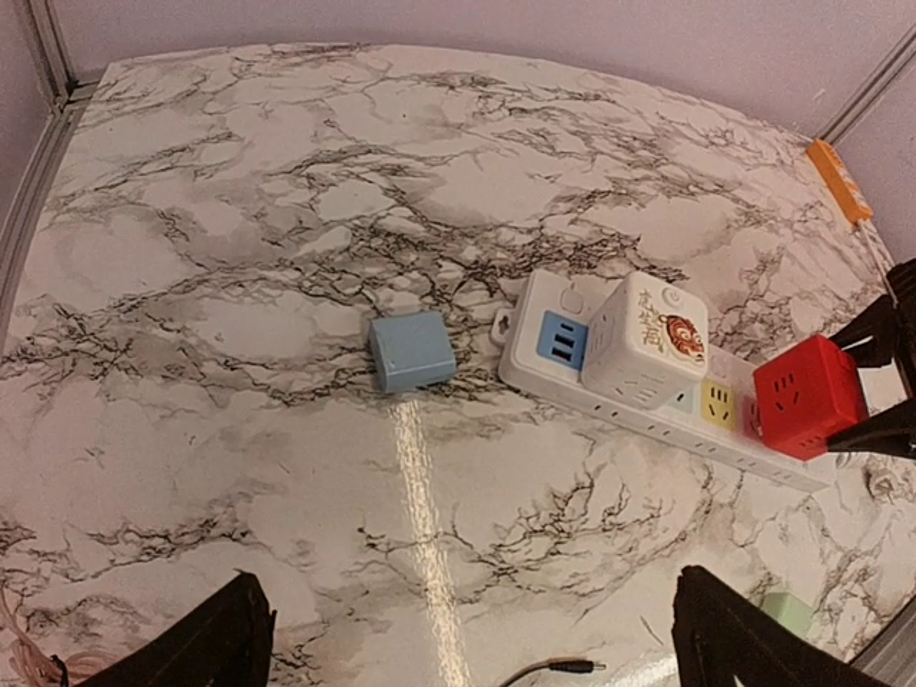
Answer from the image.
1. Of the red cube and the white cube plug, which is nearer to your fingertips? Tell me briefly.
Looks like the white cube plug.
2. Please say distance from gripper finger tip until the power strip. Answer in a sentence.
The power strip is 27 cm away.
